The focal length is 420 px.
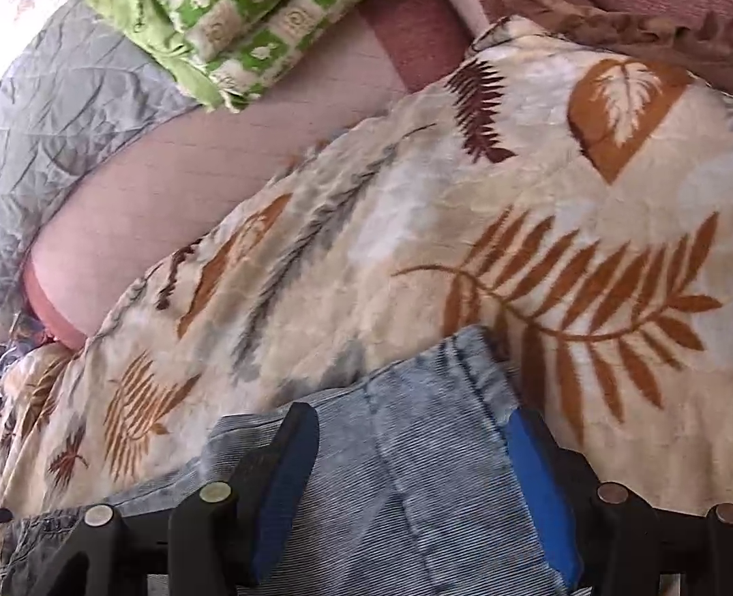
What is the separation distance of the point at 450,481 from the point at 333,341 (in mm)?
123

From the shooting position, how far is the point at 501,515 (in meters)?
0.140

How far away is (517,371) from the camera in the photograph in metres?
0.186

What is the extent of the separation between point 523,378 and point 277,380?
0.515 feet

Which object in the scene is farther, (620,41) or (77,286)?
(77,286)

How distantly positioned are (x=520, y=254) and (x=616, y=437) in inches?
4.60

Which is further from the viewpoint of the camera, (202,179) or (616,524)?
(202,179)

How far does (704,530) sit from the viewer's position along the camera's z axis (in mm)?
54

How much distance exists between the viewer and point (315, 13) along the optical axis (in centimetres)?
35.1

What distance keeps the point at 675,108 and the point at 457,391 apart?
0.250 metres

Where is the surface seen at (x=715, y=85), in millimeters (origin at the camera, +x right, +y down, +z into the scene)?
(265, -169, 209)

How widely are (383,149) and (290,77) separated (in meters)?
0.155

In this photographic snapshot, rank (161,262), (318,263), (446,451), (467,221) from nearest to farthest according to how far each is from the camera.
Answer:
(446,451) → (467,221) → (318,263) → (161,262)

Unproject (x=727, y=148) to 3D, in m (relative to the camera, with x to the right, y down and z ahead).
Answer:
(0.221, -0.096, 0.176)

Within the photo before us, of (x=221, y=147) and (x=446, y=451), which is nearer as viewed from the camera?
(x=446, y=451)

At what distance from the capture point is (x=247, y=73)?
0.369m

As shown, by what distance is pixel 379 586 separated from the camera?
0.147 metres

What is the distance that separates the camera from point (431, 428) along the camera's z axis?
0.578 feet

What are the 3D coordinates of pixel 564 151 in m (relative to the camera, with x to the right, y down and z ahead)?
(0.134, -0.102, 0.253)

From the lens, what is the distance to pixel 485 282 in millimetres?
225

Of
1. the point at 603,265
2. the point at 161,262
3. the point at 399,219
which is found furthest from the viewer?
the point at 161,262

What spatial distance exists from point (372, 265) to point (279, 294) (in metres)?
0.089

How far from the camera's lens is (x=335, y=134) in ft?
1.557
